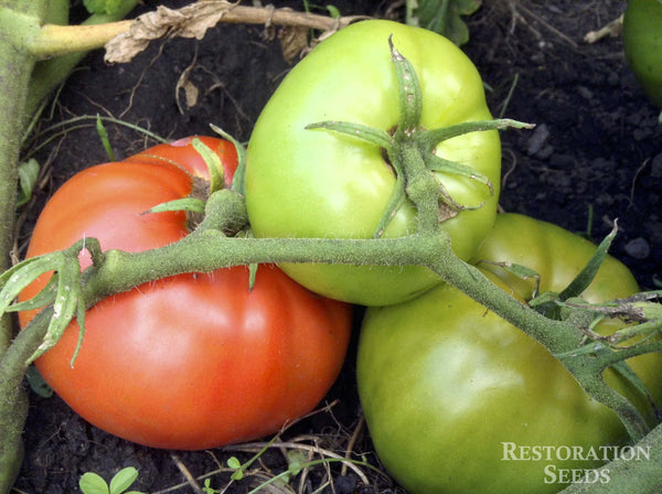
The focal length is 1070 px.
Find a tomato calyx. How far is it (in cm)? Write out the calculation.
Position in the image: (418, 153)
Endpoints: (390, 36), (449, 217)
Size in pixels = sqrt((449 - 390)^2 + (217 - 36)^2) = 190 px
Real size: about 4.8 cm
Distance = focal length * real size / size in pixels = 1070 * 4.8 / 190 = 27.0 cm
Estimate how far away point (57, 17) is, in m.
0.357
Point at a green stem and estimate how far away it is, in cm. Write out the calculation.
Position in the image: (355, 250)
Endpoints: (113, 250), (638, 414)
Size in pixels = sqrt((638 - 113)^2 + (414 - 250)^2) = 550 px
Real size: about 13.9 cm
Distance = focal length * real size / size in pixels = 1070 * 13.9 / 550 = 27.0 cm
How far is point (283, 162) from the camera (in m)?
0.277
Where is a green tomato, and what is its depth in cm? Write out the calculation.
Position in the image: (359, 167)
Endpoints: (308, 286), (423, 30)
Size in pixels = sqrt((423 - 308)^2 + (286 - 30)^2) = 281 px
Real size: about 7.3 cm
Distance = focal length * real size / size in pixels = 1070 * 7.3 / 281 = 27.8 cm
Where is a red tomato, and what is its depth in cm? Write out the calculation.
Position in the image: (182, 320)
Endpoints: (59, 190), (281, 426)
Size in pixels = sqrt((281 - 59)^2 + (426 - 190)^2) = 324 px
Real size: about 9.0 cm
Distance = focal length * real size / size in pixels = 1070 * 9.0 / 324 = 29.7 cm
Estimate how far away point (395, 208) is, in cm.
27.0
